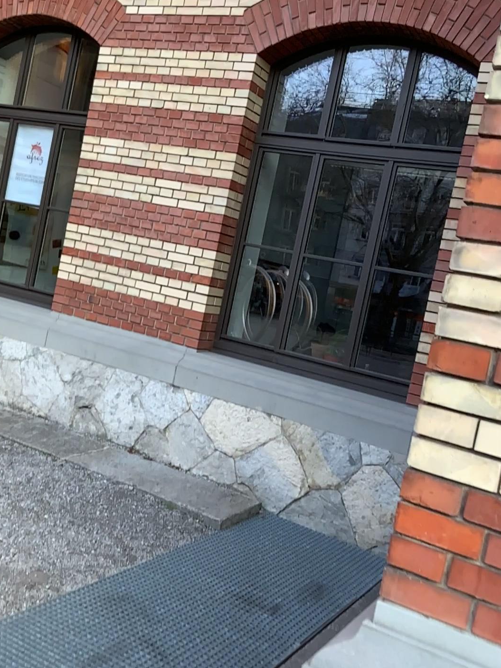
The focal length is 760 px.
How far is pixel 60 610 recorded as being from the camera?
3422 mm

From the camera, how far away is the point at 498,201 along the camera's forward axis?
1525 millimetres

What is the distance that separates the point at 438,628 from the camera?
5.12 feet

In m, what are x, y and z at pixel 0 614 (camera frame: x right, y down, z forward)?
(-1.08, 1.20, 3.29)

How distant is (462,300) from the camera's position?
1553mm

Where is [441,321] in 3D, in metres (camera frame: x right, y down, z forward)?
(0.40, -0.03, 1.58)

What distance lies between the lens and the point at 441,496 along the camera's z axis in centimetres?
157

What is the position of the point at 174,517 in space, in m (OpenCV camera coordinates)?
(-0.48, 1.16, 4.85)

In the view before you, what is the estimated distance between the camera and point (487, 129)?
1533mm

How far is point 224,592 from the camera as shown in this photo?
398cm

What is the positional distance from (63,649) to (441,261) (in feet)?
7.78

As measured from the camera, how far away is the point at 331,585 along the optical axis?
432 cm

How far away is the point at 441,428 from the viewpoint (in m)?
1.58

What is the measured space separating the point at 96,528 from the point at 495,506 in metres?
3.32
